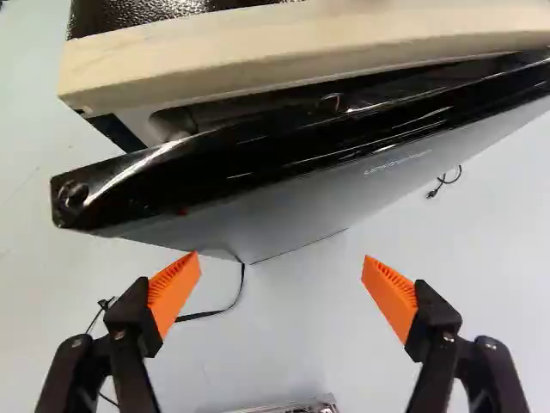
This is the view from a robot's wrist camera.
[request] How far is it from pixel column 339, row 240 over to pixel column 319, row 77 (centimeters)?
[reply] 82.7
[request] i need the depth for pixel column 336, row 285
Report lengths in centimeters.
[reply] 87.6
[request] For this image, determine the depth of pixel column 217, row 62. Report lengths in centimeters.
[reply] 13.8
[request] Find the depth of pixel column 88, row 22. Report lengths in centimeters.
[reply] 15.5
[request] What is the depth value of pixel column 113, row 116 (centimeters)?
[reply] 15.6
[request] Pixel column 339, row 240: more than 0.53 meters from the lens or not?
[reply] yes
